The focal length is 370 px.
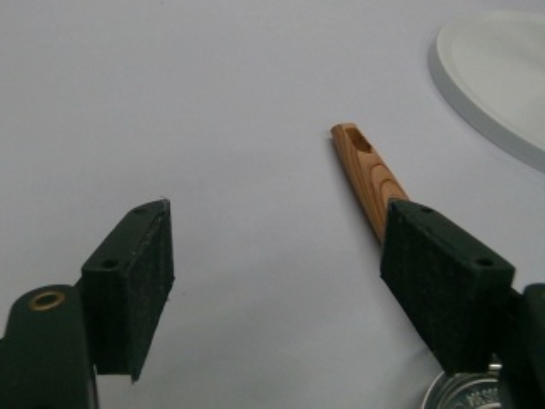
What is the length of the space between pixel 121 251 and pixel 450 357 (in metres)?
0.071

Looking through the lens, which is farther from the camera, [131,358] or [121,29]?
[121,29]

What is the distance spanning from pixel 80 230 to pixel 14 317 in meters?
0.108

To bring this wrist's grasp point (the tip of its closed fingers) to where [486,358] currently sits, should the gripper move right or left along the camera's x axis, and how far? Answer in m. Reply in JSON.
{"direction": "right", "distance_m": 0.043}

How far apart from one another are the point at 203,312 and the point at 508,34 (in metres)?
0.335

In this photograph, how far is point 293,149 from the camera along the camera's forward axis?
208 mm

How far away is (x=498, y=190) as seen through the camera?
0.213 m

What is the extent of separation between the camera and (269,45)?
27.1 centimetres

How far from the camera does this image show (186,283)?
0.497 ft

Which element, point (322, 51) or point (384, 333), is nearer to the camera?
point (384, 333)

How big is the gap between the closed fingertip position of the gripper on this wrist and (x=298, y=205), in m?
0.073

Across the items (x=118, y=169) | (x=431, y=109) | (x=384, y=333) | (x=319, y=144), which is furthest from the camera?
(x=431, y=109)

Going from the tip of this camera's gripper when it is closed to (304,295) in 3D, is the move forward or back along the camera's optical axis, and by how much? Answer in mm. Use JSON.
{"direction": "forward", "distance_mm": 43}

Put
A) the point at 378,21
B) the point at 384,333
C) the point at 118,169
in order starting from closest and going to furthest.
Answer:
the point at 384,333 < the point at 118,169 < the point at 378,21

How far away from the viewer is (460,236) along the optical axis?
0.275ft

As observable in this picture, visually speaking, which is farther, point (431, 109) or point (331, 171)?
point (431, 109)

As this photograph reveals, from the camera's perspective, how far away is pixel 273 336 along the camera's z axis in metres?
0.145

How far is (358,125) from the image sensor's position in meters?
0.230

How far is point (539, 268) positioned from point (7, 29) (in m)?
0.349

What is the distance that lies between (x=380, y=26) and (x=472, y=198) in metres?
0.181

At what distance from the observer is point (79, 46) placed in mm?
238

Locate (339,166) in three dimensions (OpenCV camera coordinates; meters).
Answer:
(0.036, -0.021, 0.206)

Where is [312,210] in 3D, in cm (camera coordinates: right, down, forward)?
(1.9, 0.3, 18.5)

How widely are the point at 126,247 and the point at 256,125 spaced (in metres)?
0.154

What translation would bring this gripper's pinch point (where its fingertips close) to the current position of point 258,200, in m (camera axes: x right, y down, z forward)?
(-0.007, -0.010, 0.069)

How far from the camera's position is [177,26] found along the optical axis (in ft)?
0.887

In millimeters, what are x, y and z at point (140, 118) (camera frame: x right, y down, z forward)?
(-76, -49, 205)
